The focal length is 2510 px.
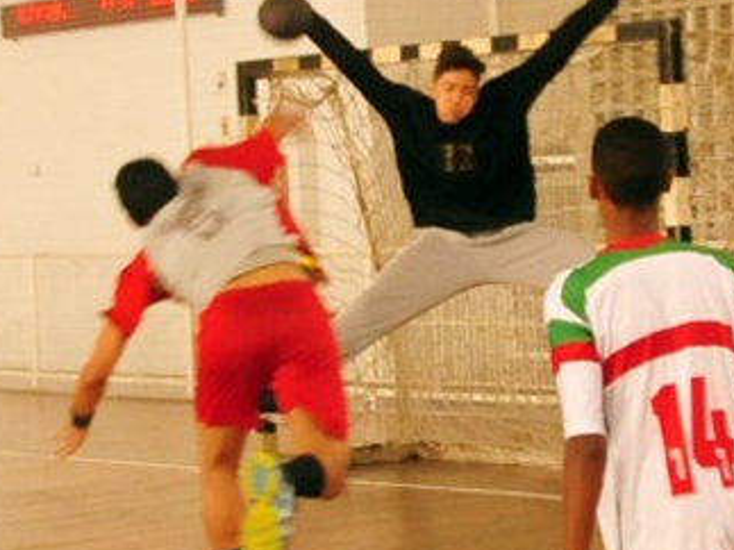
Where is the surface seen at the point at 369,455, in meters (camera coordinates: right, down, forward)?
(0.01, 0.96, 13.31)

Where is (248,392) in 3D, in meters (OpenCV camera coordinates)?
(-0.38, 0.38, 8.11)

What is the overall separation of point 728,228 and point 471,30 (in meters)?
5.12

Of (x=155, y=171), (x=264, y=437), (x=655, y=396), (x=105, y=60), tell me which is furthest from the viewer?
(x=105, y=60)

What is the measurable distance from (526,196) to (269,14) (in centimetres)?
141

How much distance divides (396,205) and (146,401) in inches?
194

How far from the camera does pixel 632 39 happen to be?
11370 millimetres

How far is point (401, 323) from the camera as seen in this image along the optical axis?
10.3 m

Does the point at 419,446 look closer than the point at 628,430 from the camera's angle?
No

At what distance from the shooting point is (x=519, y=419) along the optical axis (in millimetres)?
13799

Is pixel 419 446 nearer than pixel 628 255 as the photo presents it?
No

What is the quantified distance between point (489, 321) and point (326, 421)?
245 inches

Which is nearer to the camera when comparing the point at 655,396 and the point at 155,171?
the point at 655,396

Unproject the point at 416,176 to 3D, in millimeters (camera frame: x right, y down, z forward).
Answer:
(198, -391, 9937)

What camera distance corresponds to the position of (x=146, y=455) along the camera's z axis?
569 inches

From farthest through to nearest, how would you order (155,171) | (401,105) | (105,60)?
(105,60) > (401,105) > (155,171)

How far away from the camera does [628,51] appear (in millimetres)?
13092

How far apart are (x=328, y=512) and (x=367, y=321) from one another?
1.57 meters

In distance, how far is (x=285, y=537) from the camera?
26.2 feet

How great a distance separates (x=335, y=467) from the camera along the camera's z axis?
26.7 feet

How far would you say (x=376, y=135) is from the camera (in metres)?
13.7

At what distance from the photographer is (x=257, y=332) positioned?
8.06 metres

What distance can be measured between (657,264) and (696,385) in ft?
0.80
